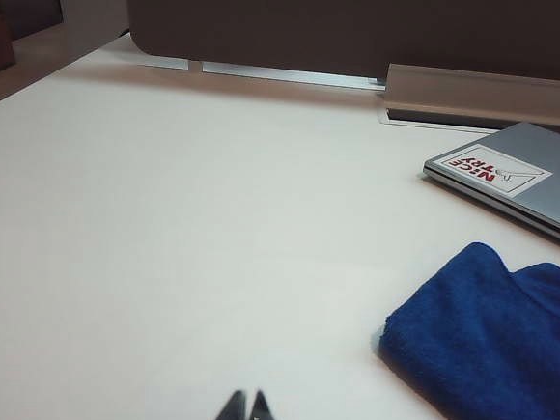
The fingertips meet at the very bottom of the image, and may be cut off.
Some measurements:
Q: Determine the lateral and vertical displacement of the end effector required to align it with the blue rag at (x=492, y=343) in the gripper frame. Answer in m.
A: Right: 0.131 m, then down: 0.110 m.
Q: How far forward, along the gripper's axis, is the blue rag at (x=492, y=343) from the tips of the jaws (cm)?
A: 13.9 cm.
